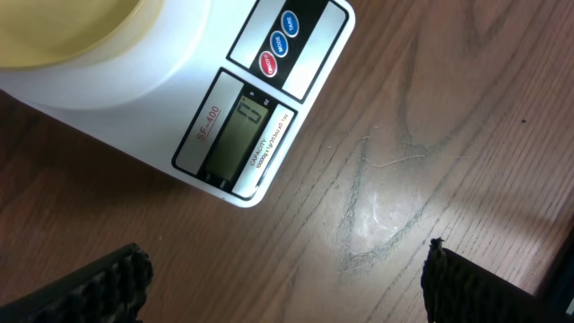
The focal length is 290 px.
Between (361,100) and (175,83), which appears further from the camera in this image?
(361,100)

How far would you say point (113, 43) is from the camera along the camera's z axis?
0.123 metres

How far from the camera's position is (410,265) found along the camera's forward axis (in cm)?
22.9

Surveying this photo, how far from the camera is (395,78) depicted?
21.4cm

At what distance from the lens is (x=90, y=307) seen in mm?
72

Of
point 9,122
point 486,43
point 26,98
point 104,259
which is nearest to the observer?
point 104,259

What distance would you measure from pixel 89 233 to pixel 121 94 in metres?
0.103

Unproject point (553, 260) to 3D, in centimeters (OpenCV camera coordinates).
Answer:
(22.5, 8.4, 24.6)

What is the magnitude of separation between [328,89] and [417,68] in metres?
0.070

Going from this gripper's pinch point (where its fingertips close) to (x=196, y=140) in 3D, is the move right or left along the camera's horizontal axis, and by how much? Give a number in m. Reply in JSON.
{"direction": "left", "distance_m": 0.056}

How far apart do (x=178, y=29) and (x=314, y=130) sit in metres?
0.106

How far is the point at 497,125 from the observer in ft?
0.749

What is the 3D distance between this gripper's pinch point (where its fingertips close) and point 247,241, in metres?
0.121

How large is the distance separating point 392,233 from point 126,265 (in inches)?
7.51

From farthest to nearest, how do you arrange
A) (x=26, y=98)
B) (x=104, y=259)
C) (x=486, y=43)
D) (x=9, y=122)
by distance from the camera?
(x=486, y=43) → (x=9, y=122) → (x=26, y=98) → (x=104, y=259)

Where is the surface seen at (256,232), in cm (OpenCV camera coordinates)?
(-2.4, 5.1, 21.1)

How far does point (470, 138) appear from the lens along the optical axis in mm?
226

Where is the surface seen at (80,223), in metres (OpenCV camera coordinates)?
(-0.141, 0.042, 0.195)

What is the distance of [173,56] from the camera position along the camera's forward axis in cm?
16.1

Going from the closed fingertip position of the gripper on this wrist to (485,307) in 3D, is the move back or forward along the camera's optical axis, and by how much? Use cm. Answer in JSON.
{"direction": "back", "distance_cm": 2.5}

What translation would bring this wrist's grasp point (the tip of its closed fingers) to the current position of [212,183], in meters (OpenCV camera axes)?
(-0.048, -0.020, 0.090)

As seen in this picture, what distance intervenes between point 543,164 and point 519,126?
0.131ft

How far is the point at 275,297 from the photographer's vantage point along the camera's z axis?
0.216 m

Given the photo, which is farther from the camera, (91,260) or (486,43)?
(486,43)

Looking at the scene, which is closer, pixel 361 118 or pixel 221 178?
pixel 221 178

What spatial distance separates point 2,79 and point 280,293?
0.210 meters

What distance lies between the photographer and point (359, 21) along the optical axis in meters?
0.207
